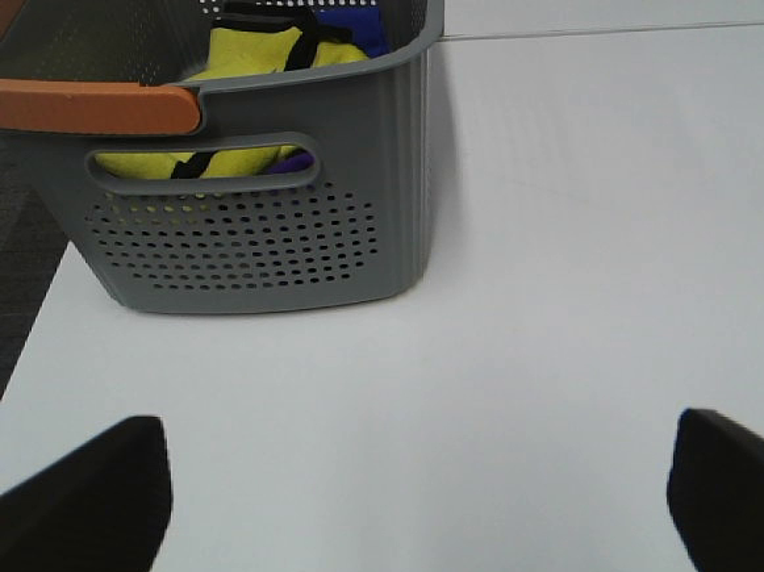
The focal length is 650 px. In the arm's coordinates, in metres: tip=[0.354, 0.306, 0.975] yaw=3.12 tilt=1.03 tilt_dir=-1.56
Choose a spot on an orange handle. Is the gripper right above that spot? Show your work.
Orange handle: pixel (92, 108)
Where the gripper would land: below the picture
Offset right in the picture ≈ -0.140 m
Offset up in the picture ≈ 0.181 m
Picture right, in the arm's axes = (cos(yaw), sin(yaw)) = (cos(3.12), sin(3.12)) = (-1.000, 0.022)
Picture up, in the arm's axes = (-sin(yaw), cos(yaw)) = (-0.022, -1.000)
Move = offset right × picture right + offset up × picture up = -0.140 × (-1.000, 0.022) + 0.181 × (-0.022, -1.000) = (0.136, -0.184) m
New position = tip + move = (0.354, 0.306) + (0.136, -0.184) = (0.490, 0.122) m
Length of the move = √(0.136² + (-0.184)²) = 0.229 m
Lined up (within 0.02 m)? 0.229 ≥ 0.02, so no
